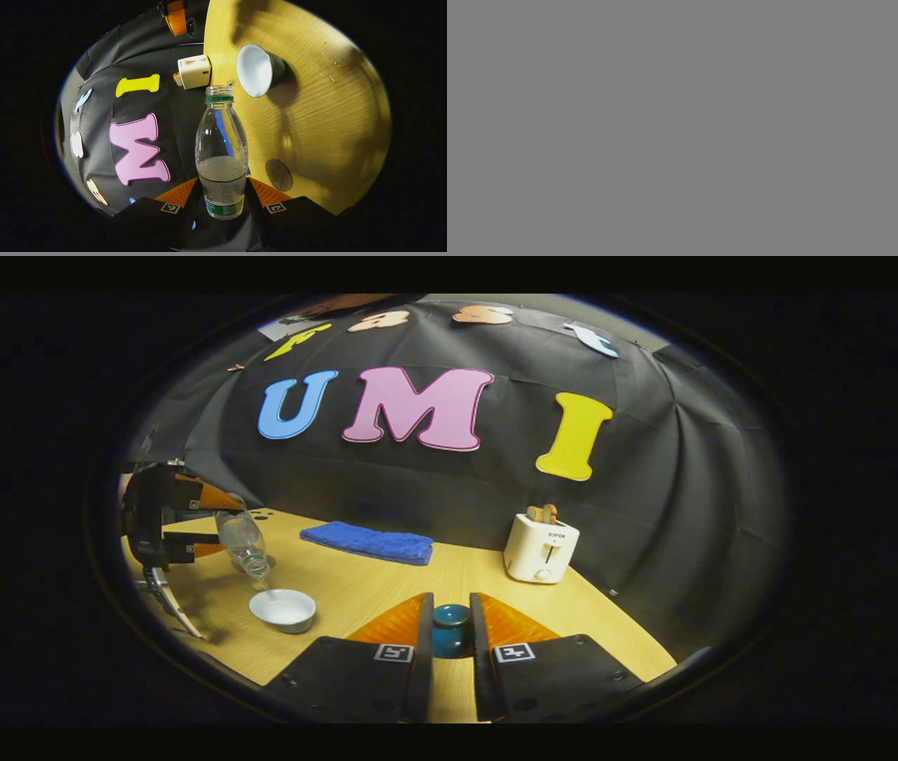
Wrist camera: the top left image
How much is the distance from the bottle at (221, 154) to the table at (314, 115)?
A. 0.6 in B. 2.2 in C. 1.1 in D. 4.1 in
D.
How much is the distance from the surface at (250, 137) to the surface at (231, 172)?
A. 11.6 in B. 6.9 in C. 4.1 in D. 2.5 in
B.
How much is the distance from the surface at (261, 102) to the surface at (231, 45)?
A. 7.9 in B. 4.1 in
A.
How much is the distance from the surface at (241, 44) to the surface at (277, 98)?
A. 3.6 in B. 11.7 in C. 6.5 in
C.
2 in: is the table at (314, 115) farther than that from the camera?
A. Yes B. No
A.
How far back from the lens is the surface at (277, 98)?
A. 5.4 in B. 9.2 in C. 15.5 in
A.
